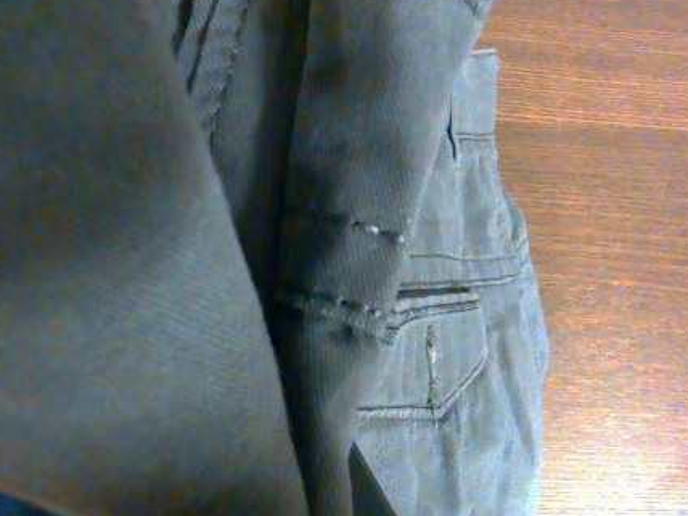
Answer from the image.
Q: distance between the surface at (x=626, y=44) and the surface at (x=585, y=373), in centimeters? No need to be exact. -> 22 centimeters.
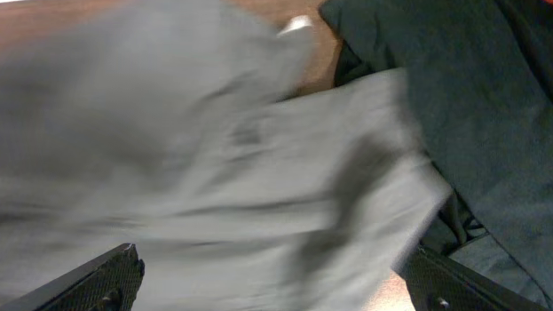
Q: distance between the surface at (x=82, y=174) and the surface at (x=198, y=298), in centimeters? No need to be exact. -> 21 centimeters.
